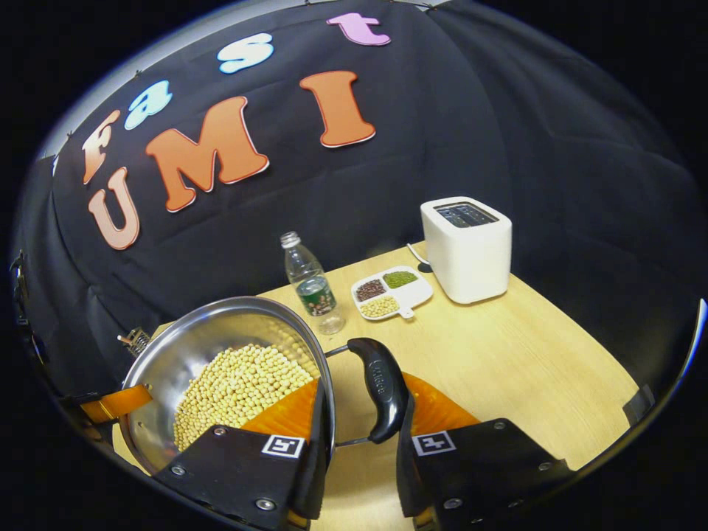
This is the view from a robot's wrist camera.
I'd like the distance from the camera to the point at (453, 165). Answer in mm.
657 millimetres
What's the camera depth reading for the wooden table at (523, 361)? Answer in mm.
250 millimetres
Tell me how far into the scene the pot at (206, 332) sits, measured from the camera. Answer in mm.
233 millimetres
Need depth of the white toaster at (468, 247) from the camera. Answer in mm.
340 millimetres
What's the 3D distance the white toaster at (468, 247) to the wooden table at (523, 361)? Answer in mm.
220 millimetres
